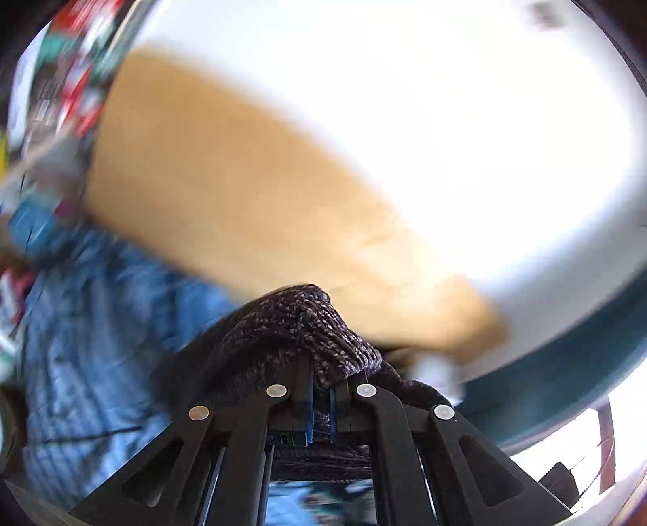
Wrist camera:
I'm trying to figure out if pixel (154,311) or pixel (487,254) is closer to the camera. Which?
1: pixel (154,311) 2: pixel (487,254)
1
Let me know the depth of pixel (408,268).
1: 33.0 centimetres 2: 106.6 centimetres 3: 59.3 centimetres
3
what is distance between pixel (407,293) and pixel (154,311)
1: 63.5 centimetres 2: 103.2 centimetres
1
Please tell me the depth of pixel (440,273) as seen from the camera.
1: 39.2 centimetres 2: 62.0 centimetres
2
